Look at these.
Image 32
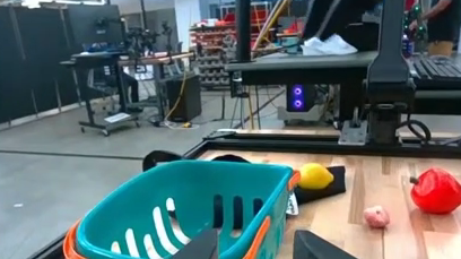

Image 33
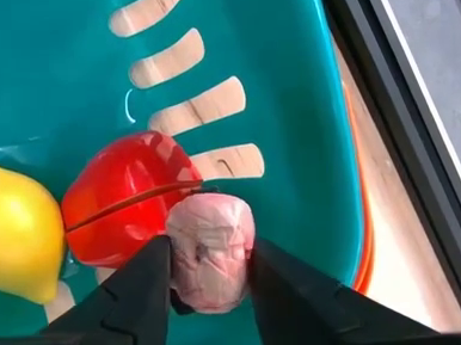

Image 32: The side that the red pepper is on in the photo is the right.
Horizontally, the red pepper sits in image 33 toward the left.
